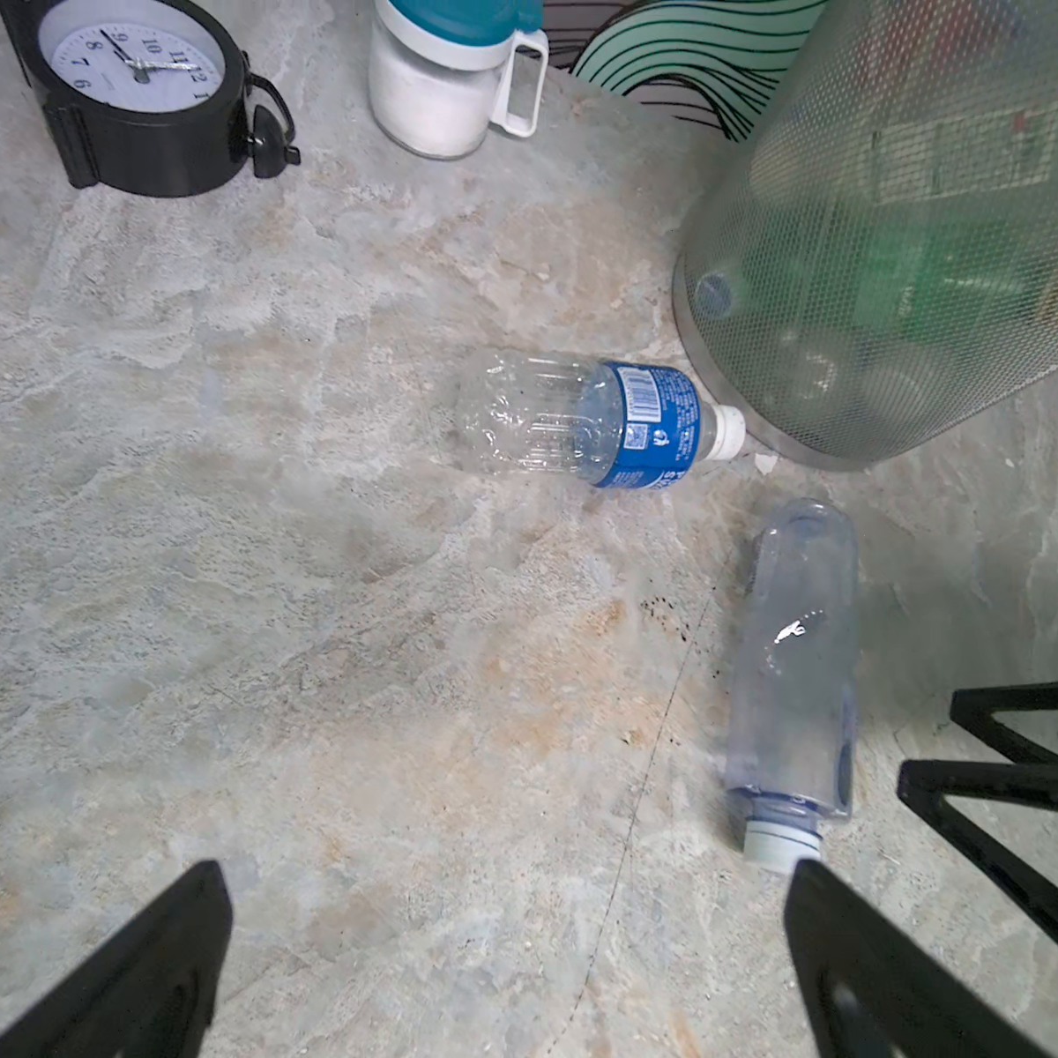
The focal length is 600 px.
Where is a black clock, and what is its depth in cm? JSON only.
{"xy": [141, 78], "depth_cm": 31.3}
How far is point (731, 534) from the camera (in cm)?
37.1
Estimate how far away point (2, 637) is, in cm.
24.0
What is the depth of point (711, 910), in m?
0.287
